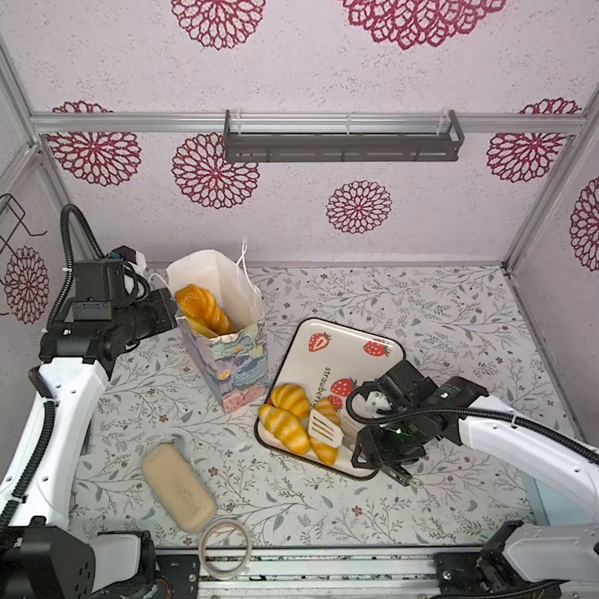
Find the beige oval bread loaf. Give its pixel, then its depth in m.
(172, 480), 0.833 m
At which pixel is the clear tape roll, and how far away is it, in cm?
(241, 568), 75.7 cm
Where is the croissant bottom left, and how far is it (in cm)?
(285, 428), 88.1 cm
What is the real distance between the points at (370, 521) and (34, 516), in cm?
60.9
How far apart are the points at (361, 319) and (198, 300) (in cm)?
43.0
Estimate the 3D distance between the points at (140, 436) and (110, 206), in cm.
57.8
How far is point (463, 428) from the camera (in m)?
0.566
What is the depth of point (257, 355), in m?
0.863
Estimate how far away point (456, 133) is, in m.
0.900
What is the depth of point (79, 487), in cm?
86.0
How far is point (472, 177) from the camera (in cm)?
108.4
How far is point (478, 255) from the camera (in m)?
1.271
